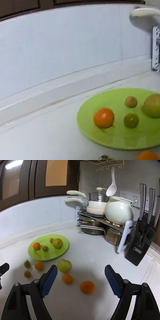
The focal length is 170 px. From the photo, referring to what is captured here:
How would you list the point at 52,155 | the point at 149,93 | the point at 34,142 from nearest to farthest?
the point at 52,155 → the point at 34,142 → the point at 149,93

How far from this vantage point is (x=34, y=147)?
30.8 centimetres

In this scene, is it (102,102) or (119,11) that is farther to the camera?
(119,11)

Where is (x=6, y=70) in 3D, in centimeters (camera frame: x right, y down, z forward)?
(-17.9, -3.2, 39.2)

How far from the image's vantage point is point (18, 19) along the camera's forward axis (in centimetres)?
37.3

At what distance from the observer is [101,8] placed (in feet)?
1.504

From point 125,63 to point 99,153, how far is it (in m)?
0.351

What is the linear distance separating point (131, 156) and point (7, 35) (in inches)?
14.49

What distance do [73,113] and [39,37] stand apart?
0.672ft

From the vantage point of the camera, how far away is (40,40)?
41.1 cm

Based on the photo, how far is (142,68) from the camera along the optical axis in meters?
0.572

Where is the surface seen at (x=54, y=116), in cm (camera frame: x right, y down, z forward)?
(-6.1, 8.5, 40.1)

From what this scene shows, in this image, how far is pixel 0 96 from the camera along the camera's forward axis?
39.9cm

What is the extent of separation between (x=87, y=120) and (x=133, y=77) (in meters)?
0.285

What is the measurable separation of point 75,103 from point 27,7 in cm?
30.1

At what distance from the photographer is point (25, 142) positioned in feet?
1.072

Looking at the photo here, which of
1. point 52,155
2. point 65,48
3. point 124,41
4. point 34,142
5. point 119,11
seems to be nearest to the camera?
point 52,155

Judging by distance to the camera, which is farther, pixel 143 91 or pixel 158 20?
pixel 158 20

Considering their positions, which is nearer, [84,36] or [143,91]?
[143,91]

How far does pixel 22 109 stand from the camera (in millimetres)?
418

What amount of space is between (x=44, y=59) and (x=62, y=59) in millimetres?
49

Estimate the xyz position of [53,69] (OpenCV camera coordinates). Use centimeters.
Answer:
(-6.9, -2.8, 45.0)

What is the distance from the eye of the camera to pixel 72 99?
0.463 meters
